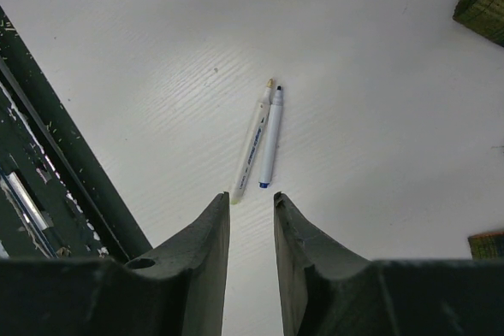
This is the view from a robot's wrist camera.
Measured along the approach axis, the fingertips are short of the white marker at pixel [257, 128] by 4 in.
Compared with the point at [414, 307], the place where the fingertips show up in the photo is higher.
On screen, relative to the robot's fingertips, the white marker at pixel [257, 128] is higher.
